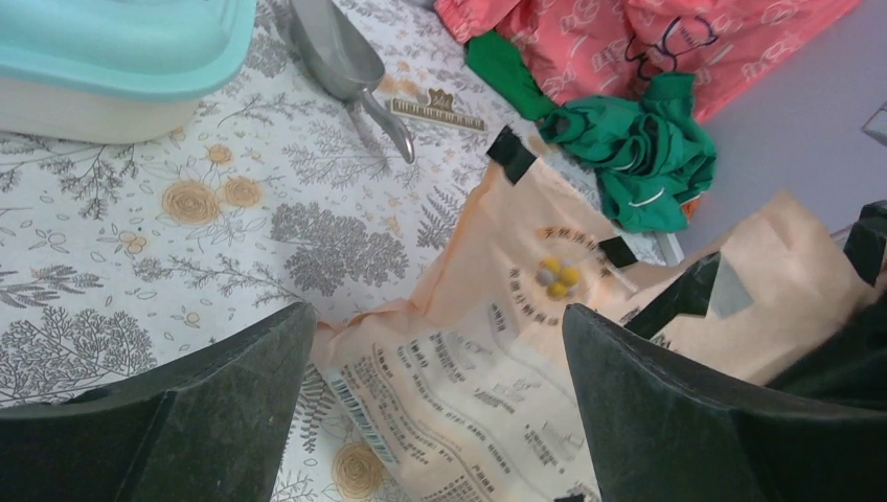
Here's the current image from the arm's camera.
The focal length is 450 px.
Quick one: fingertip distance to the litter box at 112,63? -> around 25.4 centimeters
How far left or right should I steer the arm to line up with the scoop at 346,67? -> 10.3 centimeters left
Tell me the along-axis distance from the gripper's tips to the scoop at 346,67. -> around 37.5 centimeters
